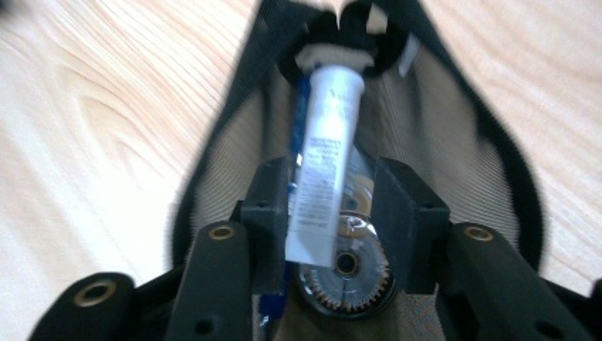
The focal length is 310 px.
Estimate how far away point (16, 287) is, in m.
0.160
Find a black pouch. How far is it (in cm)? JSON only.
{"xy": [429, 125], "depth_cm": 17.0}
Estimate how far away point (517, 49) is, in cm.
17.9
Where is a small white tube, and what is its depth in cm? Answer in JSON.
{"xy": [337, 83], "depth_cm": 14.0}
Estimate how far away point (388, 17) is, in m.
0.123
